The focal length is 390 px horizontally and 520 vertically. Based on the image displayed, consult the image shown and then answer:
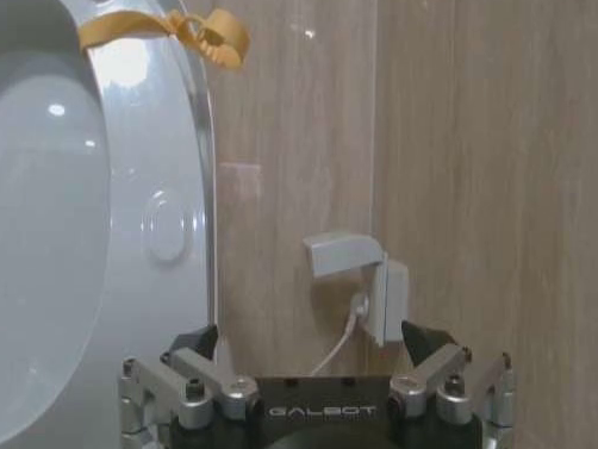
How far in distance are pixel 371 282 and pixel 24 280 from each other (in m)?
0.449

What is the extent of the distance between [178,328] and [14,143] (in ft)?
0.735

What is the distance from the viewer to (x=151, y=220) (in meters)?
0.313

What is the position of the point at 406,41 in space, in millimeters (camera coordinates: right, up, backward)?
(184, 235, -652)

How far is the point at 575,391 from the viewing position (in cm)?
33.5

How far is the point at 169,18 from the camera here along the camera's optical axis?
14.45 inches

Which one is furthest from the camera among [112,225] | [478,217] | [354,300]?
[354,300]

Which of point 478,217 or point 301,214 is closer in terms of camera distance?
point 478,217

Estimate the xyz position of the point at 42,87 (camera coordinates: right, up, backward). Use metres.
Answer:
(-0.256, 0.103, -0.380)

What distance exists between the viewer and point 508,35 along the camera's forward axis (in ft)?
1.368

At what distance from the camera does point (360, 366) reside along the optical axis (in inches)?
26.87

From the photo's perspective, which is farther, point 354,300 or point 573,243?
point 354,300

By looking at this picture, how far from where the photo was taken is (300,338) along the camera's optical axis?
640 millimetres

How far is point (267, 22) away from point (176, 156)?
398 mm

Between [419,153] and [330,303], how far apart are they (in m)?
0.234

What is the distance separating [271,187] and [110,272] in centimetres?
37.0

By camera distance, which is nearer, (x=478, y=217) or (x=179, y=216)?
(x=179, y=216)

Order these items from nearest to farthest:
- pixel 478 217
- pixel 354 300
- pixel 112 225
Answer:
pixel 112 225 → pixel 478 217 → pixel 354 300

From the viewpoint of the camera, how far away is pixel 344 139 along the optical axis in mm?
663

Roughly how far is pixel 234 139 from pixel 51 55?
0.988ft

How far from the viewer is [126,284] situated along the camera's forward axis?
30.0cm

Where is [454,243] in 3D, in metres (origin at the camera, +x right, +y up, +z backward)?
(0.206, -0.018, -0.511)

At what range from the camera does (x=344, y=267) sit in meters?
0.589
